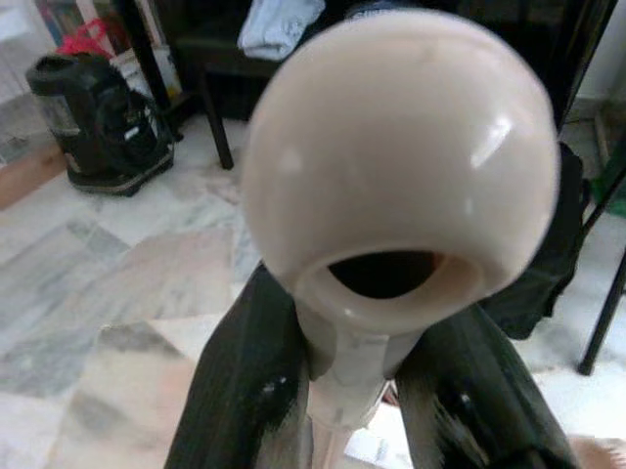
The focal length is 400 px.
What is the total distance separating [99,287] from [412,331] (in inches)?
43.69

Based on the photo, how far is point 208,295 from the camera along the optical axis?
3.165 feet

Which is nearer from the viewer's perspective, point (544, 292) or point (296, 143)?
point (296, 143)

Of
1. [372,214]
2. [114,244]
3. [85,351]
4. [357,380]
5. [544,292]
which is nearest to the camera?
[372,214]

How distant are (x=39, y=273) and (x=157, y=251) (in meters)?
0.312

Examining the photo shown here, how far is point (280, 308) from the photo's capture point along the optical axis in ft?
0.223

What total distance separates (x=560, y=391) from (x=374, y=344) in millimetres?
880

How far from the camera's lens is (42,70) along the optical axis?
1.097 meters

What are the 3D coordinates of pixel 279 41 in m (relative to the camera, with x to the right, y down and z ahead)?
(-0.085, -0.437, 0.903)

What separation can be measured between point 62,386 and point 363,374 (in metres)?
0.980

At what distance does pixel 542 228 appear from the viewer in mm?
61

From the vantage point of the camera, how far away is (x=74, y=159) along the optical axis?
3.961ft

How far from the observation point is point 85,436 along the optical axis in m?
0.764

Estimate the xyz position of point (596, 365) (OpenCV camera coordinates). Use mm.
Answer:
(554, 262, 789)

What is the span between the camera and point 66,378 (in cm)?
84.5

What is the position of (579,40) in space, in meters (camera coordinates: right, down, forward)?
(0.592, -0.436, 0.897)

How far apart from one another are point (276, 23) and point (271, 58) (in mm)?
75

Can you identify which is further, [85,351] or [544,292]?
[85,351]

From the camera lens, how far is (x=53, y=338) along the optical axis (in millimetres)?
913

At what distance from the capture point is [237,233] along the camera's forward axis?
111.1 cm

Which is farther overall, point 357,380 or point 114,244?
point 114,244

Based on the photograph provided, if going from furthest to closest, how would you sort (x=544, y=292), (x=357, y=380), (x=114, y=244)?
(x=114, y=244), (x=544, y=292), (x=357, y=380)

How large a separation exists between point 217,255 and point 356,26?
3.397 feet
